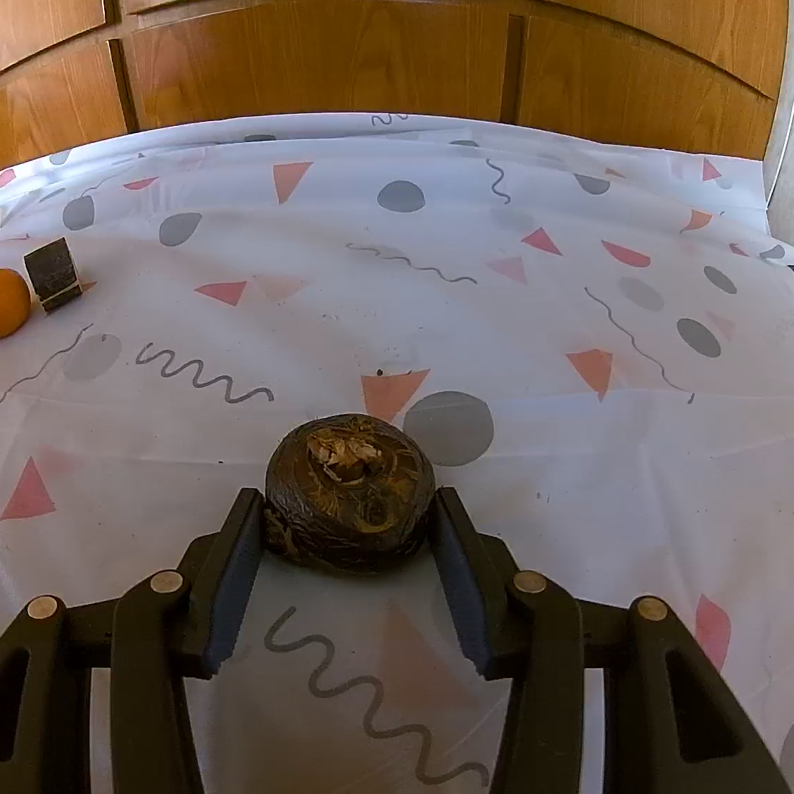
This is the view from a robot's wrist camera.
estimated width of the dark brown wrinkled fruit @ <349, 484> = 42 millimetres
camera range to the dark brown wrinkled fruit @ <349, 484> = 104 millimetres
